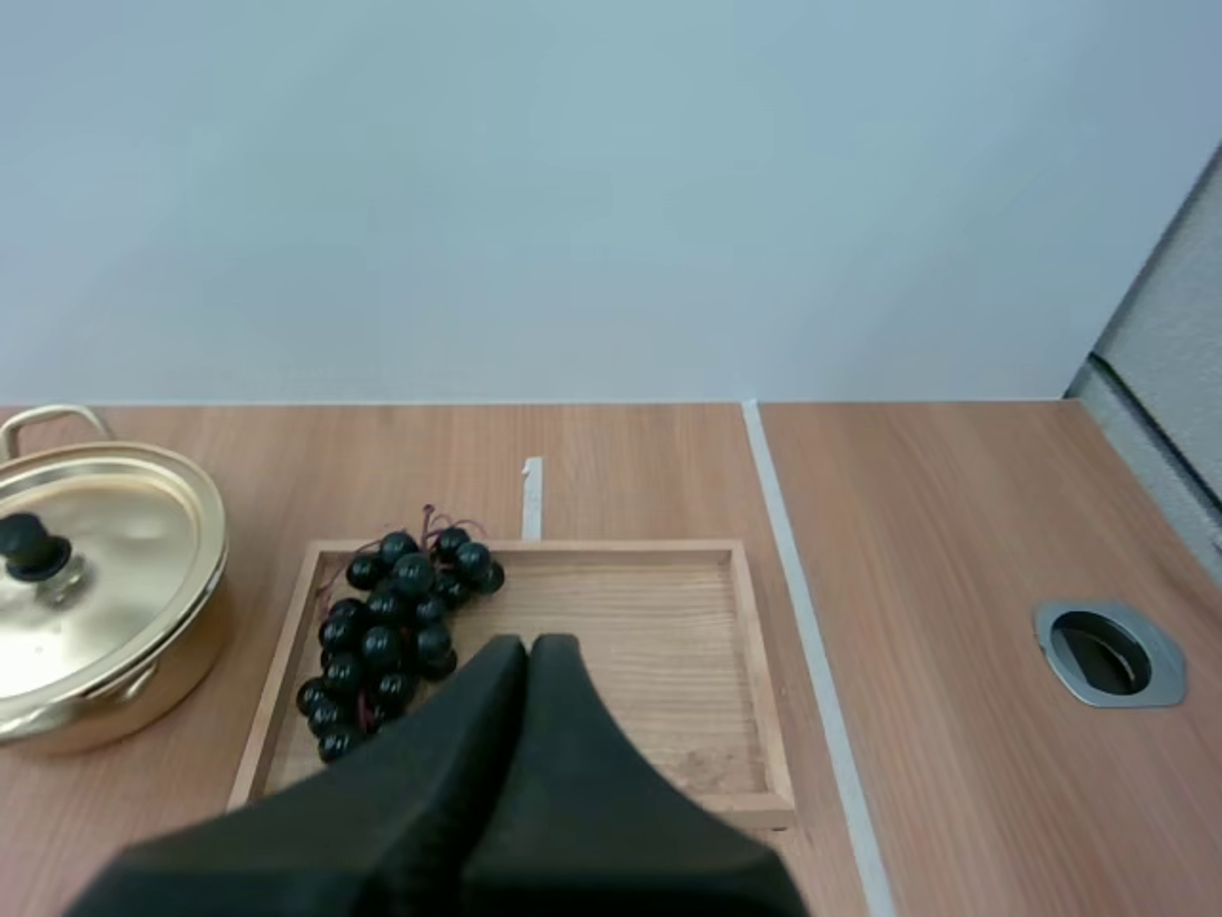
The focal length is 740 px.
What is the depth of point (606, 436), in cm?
54.5
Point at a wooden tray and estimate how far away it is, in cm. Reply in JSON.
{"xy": [659, 612], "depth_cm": 43.2}
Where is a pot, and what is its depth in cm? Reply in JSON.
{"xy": [111, 526], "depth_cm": 38.4}
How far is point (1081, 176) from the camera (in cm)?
45.0
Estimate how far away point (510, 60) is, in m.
0.387
